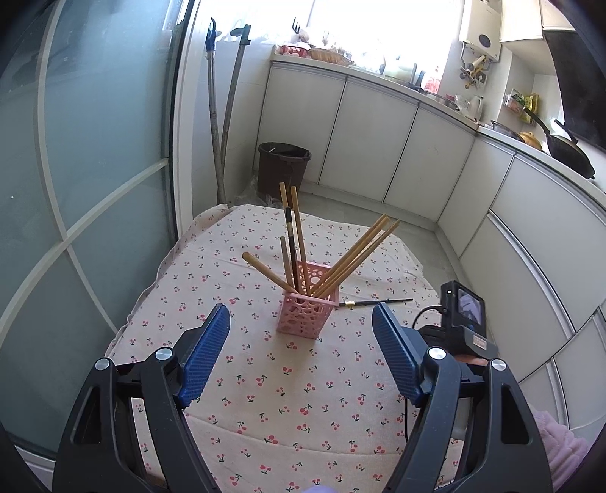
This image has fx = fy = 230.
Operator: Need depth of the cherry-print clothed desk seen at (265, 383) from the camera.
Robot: About 28.2 cm.
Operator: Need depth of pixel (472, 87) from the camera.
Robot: About 110.8 cm.
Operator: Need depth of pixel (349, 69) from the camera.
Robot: About 89.2 cm.
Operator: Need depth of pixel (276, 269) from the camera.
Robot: About 46.6 cm.
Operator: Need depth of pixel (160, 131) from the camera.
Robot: About 31.7 cm.
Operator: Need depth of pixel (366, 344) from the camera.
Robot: About 36.8 cm.
